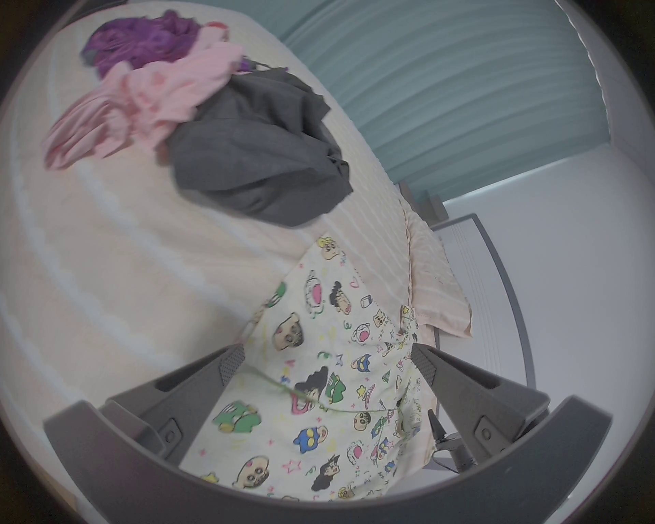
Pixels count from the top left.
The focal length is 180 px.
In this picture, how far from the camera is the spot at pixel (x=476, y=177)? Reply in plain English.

The camera is separated from the spot at pixel (x=476, y=177) by 112.7 cm.

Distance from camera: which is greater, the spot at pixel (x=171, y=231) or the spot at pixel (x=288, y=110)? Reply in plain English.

Out of the spot at pixel (x=171, y=231) and the spot at pixel (x=288, y=110), the one further from the camera is the spot at pixel (x=288, y=110).

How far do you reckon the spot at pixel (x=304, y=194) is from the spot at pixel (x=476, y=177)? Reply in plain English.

The real-world distance between the spot at pixel (x=304, y=194) and the spot at pixel (x=476, y=177) is approximately 171.0 cm.

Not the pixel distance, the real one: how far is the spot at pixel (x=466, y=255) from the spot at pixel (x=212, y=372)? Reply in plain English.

The distance separating the spot at pixel (x=466, y=255) and the spot at pixel (x=212, y=372) is roughly 125.5 cm.

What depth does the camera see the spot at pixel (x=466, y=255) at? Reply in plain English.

Measured from the camera, the spot at pixel (x=466, y=255) is 91.6 cm away.

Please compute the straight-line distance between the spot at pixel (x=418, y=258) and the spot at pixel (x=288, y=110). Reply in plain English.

The actual distance between the spot at pixel (x=418, y=258) and the spot at pixel (x=288, y=110) is close to 71.8 cm.

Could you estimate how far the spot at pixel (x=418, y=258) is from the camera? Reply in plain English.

Seen from the camera, the spot at pixel (x=418, y=258) lies at a depth of 71.8 cm.

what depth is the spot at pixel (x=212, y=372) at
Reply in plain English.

The picture puts the spot at pixel (x=212, y=372) at a depth of 6.1 cm.

